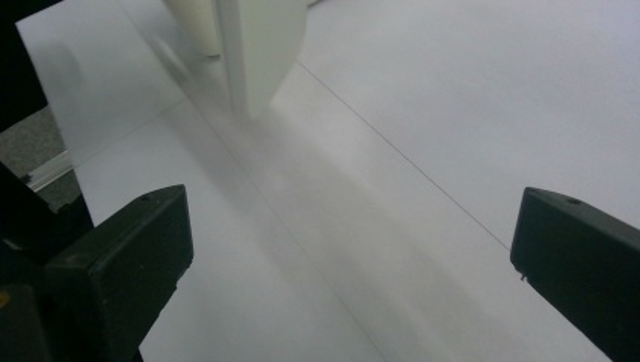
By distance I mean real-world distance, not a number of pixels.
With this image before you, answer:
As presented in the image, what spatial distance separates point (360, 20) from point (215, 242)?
0.23 metres

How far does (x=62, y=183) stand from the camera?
1.08 m

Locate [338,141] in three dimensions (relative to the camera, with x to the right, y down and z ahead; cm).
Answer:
(1.4, -2.9, 23.7)

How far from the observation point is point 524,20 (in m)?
0.27

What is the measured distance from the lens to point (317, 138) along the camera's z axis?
0.792ft

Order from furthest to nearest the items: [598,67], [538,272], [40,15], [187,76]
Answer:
[40,15] → [187,76] → [598,67] → [538,272]

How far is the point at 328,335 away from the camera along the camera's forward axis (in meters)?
0.18

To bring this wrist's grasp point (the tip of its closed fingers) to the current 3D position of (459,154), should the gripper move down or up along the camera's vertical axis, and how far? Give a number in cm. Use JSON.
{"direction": "up", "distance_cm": 2.4}

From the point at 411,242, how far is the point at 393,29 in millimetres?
191

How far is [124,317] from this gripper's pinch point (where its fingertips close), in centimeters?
7.1

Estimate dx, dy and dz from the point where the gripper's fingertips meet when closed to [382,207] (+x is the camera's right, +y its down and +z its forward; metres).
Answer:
(0.031, 0.010, 0.096)

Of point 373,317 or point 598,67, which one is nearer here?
point 373,317

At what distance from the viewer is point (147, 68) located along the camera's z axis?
30.6 cm

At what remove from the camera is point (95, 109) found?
29.0 centimetres

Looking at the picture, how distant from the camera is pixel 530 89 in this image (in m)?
0.23

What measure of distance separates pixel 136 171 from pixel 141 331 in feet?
0.70

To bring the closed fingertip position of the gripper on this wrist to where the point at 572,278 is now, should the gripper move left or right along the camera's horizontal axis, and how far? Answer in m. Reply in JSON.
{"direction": "right", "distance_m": 0.049}

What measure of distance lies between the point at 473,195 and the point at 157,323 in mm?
206

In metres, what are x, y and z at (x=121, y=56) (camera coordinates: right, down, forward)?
(-0.195, -0.122, 0.320)

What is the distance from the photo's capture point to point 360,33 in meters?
0.29

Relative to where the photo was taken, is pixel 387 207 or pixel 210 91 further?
pixel 210 91

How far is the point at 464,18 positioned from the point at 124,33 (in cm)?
33.1

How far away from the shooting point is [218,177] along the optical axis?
0.24 meters

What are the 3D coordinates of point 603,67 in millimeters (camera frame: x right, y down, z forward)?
(204, -82, 234)

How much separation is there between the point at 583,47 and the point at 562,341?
214 millimetres

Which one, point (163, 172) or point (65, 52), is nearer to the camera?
point (163, 172)

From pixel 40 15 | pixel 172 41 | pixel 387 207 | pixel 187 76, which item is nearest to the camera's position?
pixel 387 207
